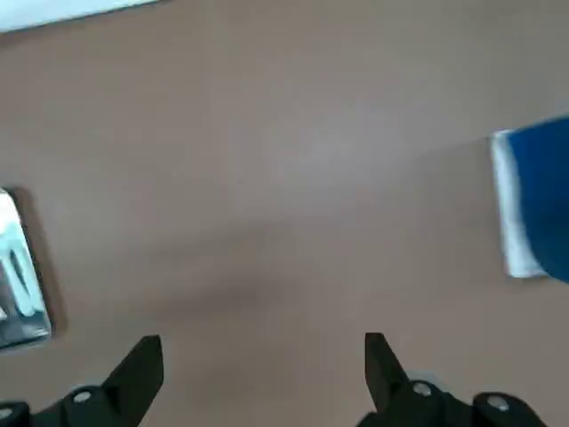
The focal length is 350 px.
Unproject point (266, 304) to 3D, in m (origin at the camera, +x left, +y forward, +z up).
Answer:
(0.032, 0.568, -0.148)

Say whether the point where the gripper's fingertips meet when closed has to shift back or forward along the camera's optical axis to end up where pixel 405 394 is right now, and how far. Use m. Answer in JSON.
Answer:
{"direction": "back", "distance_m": 0.063}

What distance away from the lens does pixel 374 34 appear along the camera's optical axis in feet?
1.75

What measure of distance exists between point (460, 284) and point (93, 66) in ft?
2.25

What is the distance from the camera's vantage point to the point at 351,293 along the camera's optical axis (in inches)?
22.30

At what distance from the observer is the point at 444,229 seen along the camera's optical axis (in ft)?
1.83

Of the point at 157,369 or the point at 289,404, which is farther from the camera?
the point at 289,404

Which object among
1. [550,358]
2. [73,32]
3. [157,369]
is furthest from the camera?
[550,358]

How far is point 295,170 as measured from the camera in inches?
21.70

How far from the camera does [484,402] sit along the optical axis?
0.09 metres

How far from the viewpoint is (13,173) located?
55.3 centimetres

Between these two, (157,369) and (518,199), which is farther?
(518,199)

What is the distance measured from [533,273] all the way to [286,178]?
43.3 centimetres

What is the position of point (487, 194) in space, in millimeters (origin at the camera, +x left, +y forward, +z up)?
(-326, 553, 33)

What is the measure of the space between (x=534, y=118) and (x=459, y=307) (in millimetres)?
326

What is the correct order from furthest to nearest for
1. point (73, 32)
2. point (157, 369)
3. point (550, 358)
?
1. point (550, 358)
2. point (73, 32)
3. point (157, 369)

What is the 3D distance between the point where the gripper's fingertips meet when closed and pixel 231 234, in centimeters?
41.2

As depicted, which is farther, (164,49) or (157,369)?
(164,49)

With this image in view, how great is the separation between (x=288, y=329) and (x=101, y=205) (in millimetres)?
367

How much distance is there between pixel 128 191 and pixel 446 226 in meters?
0.52

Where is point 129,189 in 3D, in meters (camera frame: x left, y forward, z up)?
(0.253, 0.555, 0.041)

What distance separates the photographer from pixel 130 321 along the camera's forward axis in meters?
0.57

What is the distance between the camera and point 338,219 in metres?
0.56

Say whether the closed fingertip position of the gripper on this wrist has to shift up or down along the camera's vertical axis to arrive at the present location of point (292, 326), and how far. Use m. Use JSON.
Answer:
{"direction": "down", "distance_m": 0.131}

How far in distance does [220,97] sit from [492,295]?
0.55 meters

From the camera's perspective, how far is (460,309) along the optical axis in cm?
56.8

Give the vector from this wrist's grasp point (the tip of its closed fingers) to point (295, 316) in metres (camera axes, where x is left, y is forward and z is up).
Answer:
(-0.025, 0.414, -0.113)
